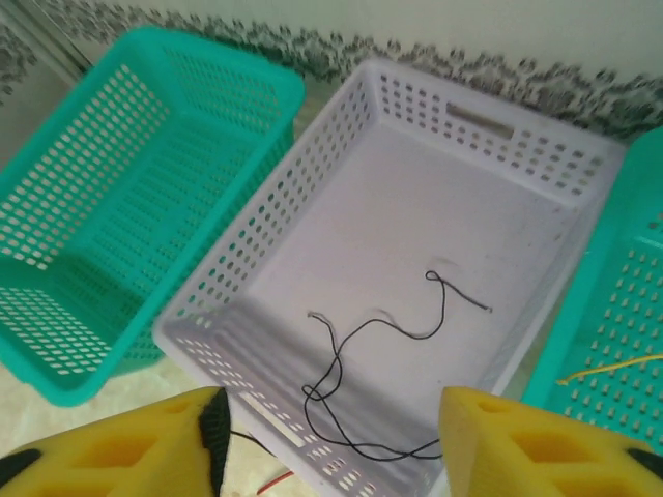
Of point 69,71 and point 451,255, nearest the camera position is point 451,255.
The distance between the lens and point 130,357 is 14.0 inches.
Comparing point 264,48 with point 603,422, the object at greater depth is point 264,48.
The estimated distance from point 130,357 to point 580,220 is 16.3 inches.
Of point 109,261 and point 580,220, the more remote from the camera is point 109,261.
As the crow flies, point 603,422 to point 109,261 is 20.4 inches.
